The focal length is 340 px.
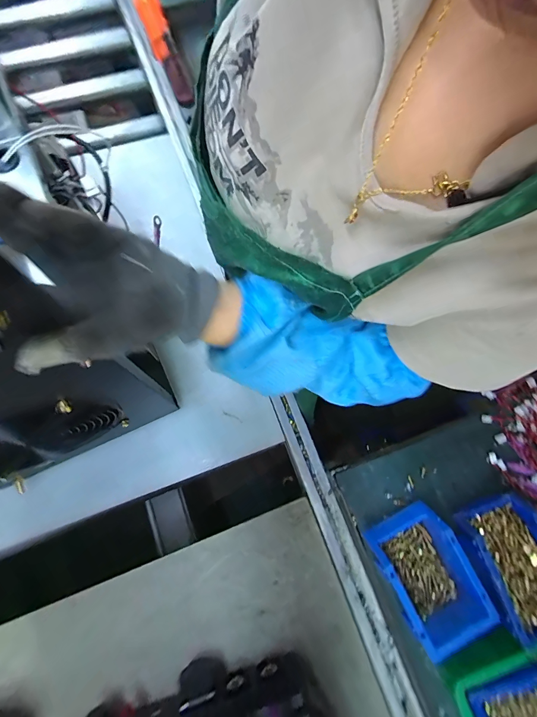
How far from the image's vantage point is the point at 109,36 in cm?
85.2

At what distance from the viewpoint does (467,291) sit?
0.180 meters

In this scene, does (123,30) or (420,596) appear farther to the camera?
(123,30)

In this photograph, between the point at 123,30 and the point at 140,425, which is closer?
the point at 140,425

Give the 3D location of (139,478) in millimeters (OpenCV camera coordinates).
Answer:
(-212, 198, 554)

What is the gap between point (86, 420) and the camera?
15.78 inches

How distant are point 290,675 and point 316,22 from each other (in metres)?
0.650

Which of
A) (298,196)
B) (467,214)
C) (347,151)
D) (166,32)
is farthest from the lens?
(166,32)

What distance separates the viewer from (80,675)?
0.504m

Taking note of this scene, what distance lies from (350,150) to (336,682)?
2.282 feet

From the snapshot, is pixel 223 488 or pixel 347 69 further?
pixel 223 488

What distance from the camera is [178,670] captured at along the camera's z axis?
474 millimetres

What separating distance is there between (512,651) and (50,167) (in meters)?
0.819

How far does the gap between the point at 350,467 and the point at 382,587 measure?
0.588 ft

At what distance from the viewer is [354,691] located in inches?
20.55

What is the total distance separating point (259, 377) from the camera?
12.04 inches

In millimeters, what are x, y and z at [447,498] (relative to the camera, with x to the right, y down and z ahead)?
(277, 217, 522)

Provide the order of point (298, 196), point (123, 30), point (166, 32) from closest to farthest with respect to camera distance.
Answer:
point (298, 196)
point (166, 32)
point (123, 30)

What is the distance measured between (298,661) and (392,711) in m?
0.249

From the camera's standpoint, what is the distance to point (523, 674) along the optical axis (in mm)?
430

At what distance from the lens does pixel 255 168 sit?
0.677ft

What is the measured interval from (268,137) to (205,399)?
1.525 feet

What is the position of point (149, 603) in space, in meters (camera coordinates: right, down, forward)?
(-0.180, 0.371, 0.509)
